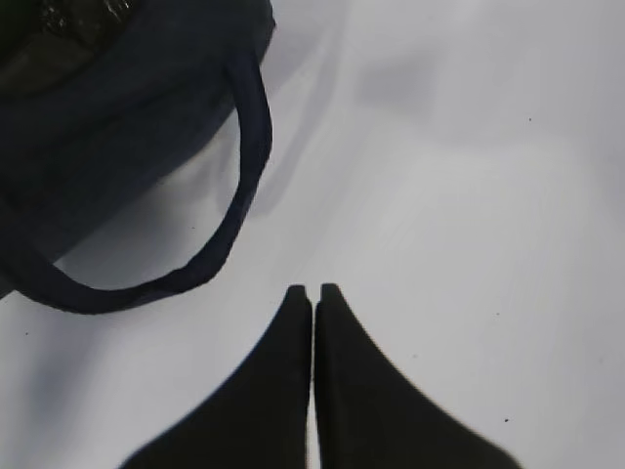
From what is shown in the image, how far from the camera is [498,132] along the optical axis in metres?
0.32

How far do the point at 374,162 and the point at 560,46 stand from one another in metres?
0.14

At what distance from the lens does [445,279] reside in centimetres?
30.6

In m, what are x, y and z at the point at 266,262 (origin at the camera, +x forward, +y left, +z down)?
(0.327, 0.033, 0.031)

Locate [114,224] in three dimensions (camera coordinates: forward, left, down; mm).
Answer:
(351, 146, 5)

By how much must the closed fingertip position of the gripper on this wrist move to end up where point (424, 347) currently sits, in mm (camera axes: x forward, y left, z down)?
(178, -69, 56)

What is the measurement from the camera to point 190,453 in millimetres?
57

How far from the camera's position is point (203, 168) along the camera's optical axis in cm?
34.8

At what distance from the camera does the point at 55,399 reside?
332 millimetres

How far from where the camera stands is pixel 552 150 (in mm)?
311

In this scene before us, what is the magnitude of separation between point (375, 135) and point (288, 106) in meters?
0.07

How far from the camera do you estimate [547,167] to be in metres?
0.31

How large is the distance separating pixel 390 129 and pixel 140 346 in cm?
22.7

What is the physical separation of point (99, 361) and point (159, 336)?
0.152 ft

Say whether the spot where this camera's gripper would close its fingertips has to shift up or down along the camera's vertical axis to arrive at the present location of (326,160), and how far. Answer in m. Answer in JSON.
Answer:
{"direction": "up", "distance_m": 0.065}

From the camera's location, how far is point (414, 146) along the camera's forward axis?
32.6cm

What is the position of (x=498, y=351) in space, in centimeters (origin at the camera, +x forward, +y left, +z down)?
(29.2, -11.1, 8.1)

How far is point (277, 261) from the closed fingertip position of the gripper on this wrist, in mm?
206

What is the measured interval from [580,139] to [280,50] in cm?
21.4

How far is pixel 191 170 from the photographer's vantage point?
34.9 cm

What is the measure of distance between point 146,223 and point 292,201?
0.11m

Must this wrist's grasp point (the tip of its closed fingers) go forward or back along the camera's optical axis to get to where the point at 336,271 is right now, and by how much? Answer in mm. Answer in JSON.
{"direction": "forward", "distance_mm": 197}
